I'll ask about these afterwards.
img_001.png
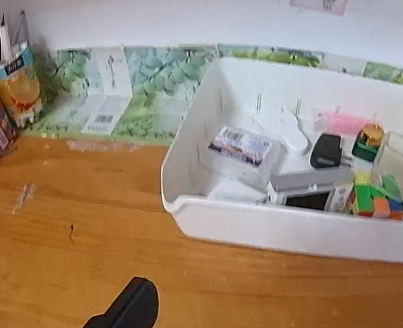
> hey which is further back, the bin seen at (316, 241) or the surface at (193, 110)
The surface at (193, 110).
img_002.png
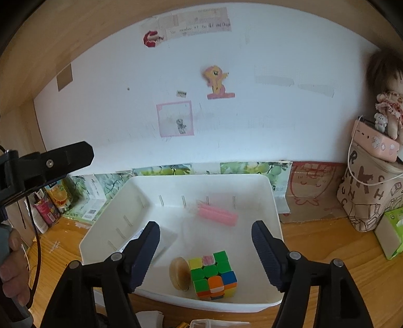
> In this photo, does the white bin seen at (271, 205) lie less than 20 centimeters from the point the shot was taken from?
No.
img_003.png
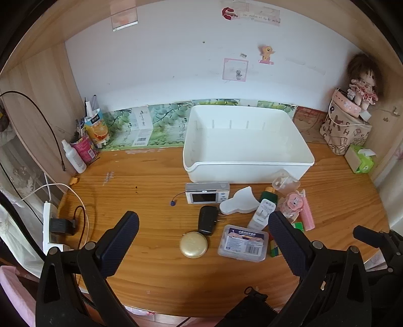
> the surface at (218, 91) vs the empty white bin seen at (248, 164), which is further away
The surface at (218, 91).
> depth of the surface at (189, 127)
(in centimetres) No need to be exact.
Roughly 40 centimeters.
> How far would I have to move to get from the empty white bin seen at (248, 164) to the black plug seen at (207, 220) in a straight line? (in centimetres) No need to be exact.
Roughly 14 centimeters.
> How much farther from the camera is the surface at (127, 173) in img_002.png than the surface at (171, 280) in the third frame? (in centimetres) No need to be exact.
15 centimeters.
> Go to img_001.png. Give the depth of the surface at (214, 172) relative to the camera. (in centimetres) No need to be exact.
Roughly 41 centimeters.
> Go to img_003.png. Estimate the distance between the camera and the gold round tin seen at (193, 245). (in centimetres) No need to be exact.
Roughly 26 centimeters.
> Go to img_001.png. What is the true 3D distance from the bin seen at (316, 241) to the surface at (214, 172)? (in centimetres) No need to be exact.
Roughly 16 centimeters.
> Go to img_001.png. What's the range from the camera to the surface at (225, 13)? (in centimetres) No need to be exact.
Roughly 41 centimeters.
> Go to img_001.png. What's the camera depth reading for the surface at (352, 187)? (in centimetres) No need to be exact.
Roughly 31 centimeters.
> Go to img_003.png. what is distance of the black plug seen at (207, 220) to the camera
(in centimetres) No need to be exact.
Roughly 29 centimeters.
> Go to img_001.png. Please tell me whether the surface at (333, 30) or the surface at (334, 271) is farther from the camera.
The surface at (333, 30).
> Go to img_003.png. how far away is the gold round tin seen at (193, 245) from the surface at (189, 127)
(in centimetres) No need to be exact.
Roughly 28 centimeters.
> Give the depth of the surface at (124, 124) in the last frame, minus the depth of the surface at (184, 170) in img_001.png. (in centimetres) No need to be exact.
16 centimeters.
